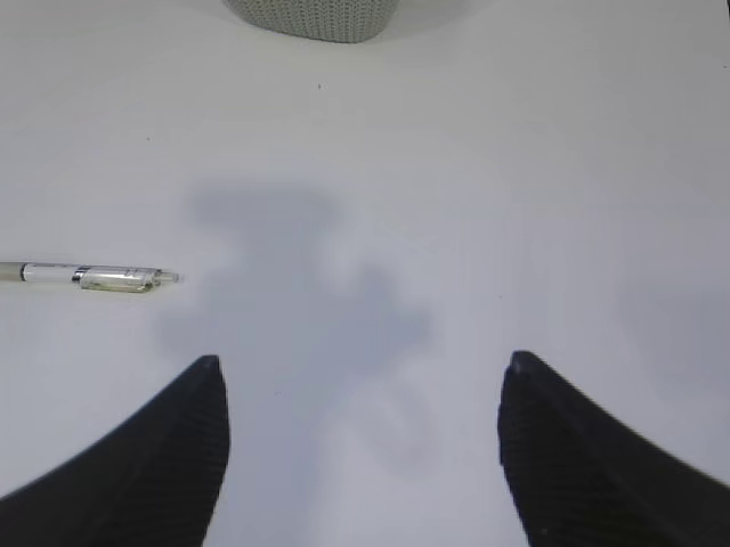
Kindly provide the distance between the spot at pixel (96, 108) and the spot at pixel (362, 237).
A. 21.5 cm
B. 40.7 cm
A.
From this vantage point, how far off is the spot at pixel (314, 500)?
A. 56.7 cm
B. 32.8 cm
B.
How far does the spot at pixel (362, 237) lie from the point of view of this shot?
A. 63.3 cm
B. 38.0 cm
B.
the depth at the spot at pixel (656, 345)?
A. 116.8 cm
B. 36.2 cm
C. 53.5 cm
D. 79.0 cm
B.
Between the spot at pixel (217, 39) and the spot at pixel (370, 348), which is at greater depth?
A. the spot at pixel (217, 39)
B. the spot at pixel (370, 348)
A.
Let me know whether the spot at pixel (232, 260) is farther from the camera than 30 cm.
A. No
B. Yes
B.
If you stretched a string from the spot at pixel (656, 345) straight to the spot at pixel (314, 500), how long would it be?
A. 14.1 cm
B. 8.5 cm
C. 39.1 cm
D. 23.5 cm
D.
